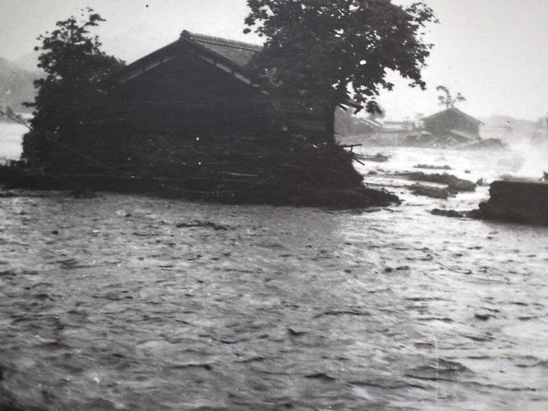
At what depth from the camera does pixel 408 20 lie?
14226 millimetres

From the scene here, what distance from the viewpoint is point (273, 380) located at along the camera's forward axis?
302 cm

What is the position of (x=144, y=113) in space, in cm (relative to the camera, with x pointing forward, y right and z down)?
(1618, -422, -301)

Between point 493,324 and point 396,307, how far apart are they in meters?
0.84

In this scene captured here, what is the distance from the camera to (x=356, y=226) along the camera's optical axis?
9716 millimetres

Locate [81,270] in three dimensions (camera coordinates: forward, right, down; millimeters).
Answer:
(5548, -2137, 723)

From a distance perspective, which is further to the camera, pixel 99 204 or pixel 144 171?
pixel 144 171

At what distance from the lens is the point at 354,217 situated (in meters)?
11.0

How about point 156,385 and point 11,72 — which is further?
point 11,72

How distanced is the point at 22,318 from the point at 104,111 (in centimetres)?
1218

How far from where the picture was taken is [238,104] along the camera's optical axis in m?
15.0

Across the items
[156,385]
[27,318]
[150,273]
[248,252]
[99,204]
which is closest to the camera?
[156,385]

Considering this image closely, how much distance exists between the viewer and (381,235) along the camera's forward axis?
8751mm

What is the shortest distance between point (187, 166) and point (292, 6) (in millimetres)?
5425

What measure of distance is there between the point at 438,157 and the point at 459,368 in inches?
1373

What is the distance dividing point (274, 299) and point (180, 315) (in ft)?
3.15

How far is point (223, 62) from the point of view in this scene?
49.8 feet

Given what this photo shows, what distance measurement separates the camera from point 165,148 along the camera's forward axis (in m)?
14.2

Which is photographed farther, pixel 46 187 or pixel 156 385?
pixel 46 187

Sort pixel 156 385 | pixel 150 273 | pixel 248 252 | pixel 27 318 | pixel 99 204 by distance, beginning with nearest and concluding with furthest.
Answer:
pixel 156 385, pixel 27 318, pixel 150 273, pixel 248 252, pixel 99 204

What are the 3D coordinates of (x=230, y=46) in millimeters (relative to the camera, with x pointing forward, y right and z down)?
(17700, -1556, -5684)

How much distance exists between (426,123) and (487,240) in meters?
42.5

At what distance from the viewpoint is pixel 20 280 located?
5.07 meters
